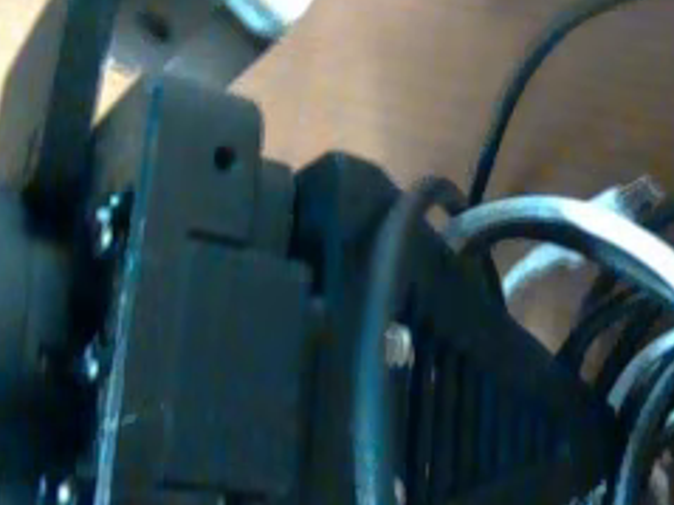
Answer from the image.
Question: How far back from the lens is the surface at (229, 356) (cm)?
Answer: approx. 10.3 centimetres

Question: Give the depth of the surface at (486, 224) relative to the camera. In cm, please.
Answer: approx. 14.1 centimetres

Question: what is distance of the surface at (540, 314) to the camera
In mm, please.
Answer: approx. 198 millimetres

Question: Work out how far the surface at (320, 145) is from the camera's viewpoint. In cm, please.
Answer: approx. 26.9 centimetres

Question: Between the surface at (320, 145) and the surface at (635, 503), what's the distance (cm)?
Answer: approx. 14.5 centimetres

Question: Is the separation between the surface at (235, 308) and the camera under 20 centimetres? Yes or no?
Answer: yes

